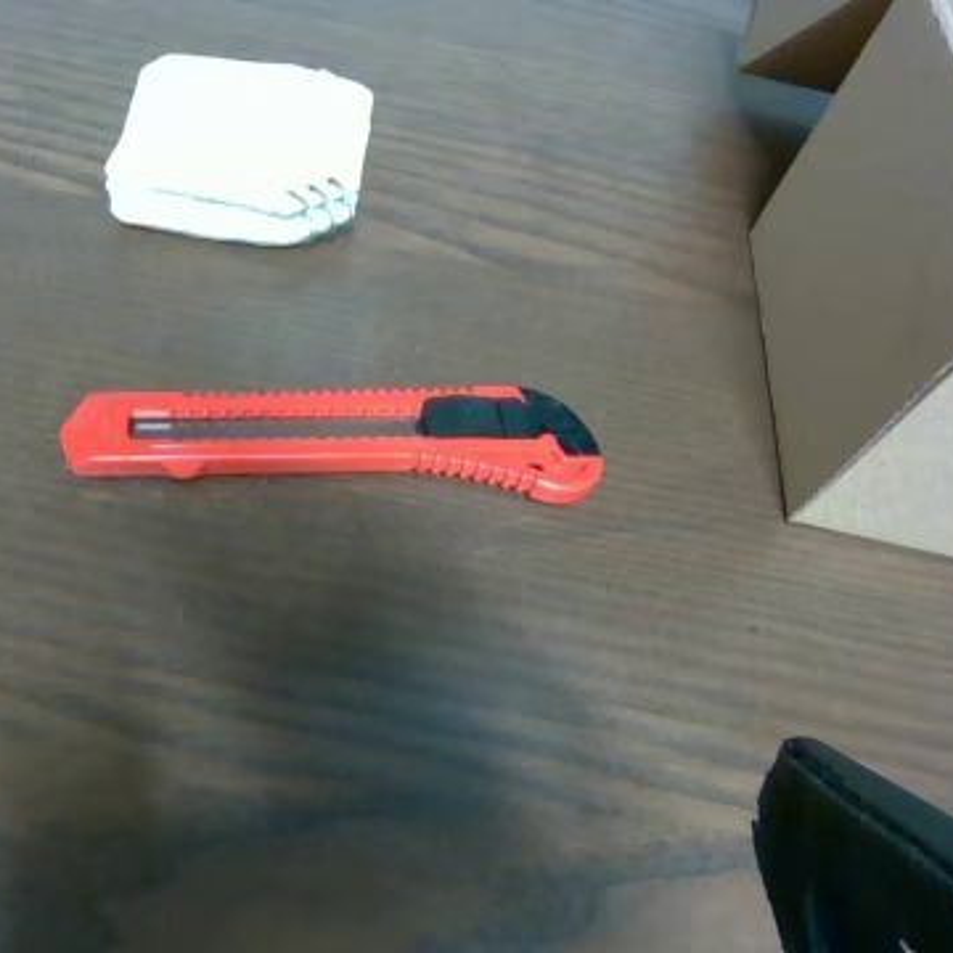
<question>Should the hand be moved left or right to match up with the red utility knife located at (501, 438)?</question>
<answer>Right</answer>
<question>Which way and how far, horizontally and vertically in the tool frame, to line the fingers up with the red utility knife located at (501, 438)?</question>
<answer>Right by 3.9 centimeters / down by 2.3 centimeters</answer>
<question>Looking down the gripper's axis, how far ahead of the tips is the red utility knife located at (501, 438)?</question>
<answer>Roughly 15.0 centimeters</answer>
